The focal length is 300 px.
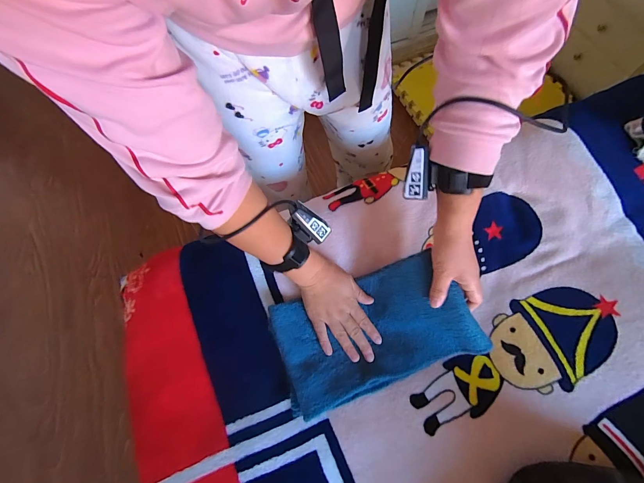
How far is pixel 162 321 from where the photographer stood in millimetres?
511

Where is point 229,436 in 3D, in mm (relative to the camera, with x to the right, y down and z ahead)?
(-136, 288, 451)

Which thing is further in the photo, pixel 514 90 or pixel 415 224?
pixel 415 224

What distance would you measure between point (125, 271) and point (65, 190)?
1.606ft

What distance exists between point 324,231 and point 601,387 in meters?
0.490

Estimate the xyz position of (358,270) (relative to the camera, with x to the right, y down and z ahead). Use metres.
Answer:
(0.066, 0.051, 0.542)

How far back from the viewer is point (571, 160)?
583 mm

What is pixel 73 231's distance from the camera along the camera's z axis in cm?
120.7

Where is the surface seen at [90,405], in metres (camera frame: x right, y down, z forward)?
(-0.734, 0.519, 0.967)

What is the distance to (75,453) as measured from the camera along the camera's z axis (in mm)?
911

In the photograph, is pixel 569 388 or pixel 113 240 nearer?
pixel 569 388

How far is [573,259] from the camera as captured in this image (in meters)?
0.535

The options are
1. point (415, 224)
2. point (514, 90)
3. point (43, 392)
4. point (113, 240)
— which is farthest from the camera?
point (113, 240)

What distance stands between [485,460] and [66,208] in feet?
5.203

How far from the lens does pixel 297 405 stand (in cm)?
45.7

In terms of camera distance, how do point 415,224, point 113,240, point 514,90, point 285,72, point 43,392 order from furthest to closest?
point 113,240 → point 43,392 → point 415,224 → point 285,72 → point 514,90

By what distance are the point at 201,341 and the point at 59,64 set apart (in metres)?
0.414

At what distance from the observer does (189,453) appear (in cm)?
44.5

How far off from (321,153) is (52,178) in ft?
3.786

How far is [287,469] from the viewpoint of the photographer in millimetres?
435

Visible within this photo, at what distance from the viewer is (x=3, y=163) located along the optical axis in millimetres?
1348

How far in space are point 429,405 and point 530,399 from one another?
15.7 centimetres

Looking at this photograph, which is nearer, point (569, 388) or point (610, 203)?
point (569, 388)
